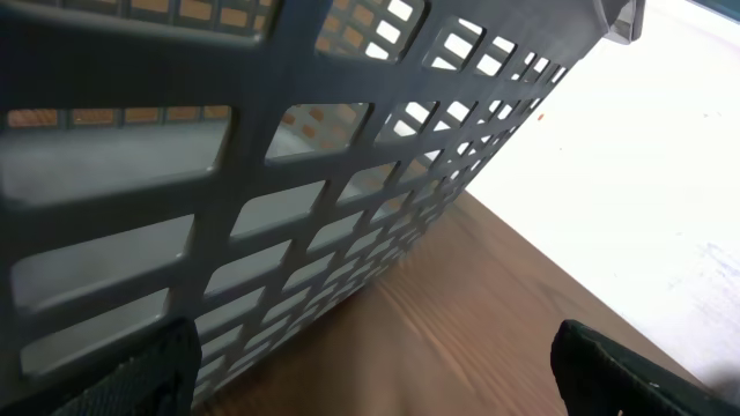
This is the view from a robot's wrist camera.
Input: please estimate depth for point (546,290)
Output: Looks like 20.5 inches.
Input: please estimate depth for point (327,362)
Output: Looks like 11.1 inches.
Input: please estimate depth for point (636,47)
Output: Looks like 19.7 inches.
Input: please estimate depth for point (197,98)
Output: Looks like 2.4 inches.
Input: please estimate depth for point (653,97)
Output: Looks like 19.7 inches.
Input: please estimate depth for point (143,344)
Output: Looks like 3.1 inches.
